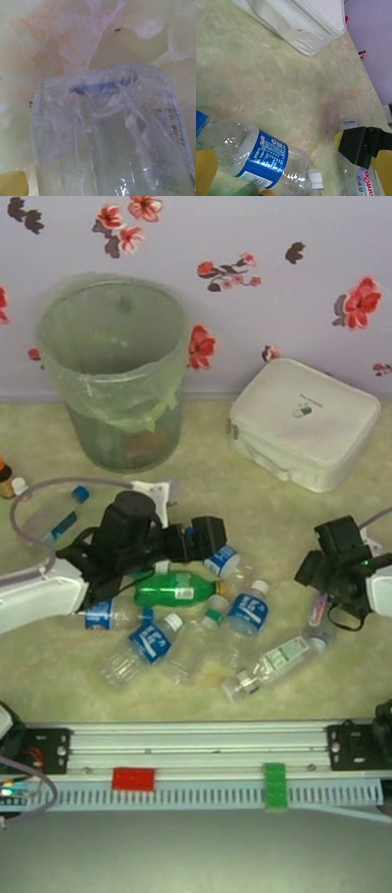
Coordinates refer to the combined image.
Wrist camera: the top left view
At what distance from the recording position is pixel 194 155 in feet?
0.31

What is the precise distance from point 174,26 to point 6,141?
0.11 m

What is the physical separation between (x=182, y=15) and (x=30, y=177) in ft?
0.37

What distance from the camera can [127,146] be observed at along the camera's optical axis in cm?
8.1

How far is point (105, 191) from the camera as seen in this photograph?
8.0cm

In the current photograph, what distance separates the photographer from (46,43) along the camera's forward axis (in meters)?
0.11

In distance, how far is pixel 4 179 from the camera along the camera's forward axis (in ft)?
0.28

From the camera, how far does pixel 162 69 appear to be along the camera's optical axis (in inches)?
3.75

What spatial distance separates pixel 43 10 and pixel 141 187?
97 millimetres

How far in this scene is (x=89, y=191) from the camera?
0.08m

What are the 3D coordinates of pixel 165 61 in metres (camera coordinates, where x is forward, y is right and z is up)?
(0.095, 0.032, 0.017)

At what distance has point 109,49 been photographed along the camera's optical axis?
102 mm

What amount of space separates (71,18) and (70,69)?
0.03 m

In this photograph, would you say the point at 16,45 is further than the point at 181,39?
Yes

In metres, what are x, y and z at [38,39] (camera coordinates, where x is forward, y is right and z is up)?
(0.112, -0.031, 0.031)

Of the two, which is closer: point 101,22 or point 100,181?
point 100,181
